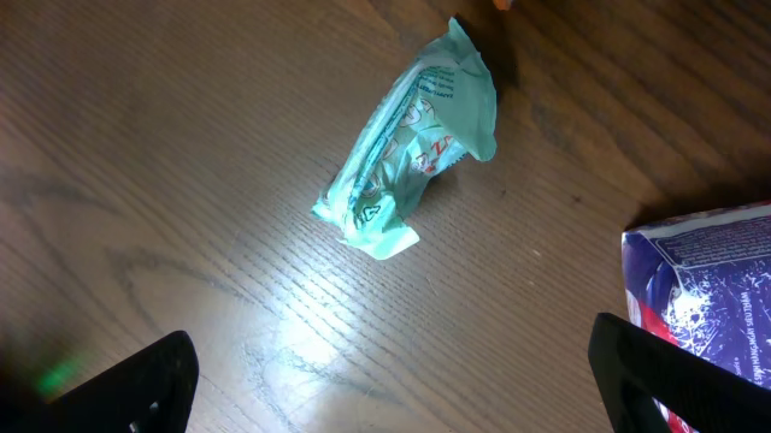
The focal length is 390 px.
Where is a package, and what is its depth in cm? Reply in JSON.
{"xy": [696, 256], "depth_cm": 16.1}
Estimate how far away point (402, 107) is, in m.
0.168
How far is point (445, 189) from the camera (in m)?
0.217
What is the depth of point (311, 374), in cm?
25.8
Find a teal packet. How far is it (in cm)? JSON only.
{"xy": [442, 84], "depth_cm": 16.2}
